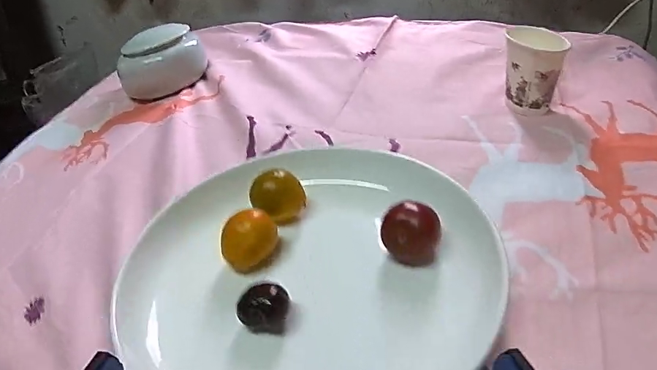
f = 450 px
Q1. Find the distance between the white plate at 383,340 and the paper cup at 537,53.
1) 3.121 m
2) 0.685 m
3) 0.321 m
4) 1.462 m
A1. 3

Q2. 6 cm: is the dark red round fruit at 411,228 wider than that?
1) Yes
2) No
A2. 2

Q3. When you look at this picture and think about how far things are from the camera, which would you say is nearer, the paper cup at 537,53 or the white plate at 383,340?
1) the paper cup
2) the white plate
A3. 2

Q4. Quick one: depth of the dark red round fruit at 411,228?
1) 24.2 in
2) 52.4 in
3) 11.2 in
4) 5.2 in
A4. 3

